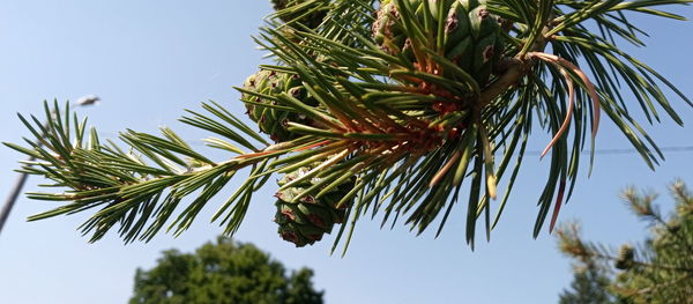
Measured across, the young green pine cone @ column 307, row 209 comes to 48 millimetres.
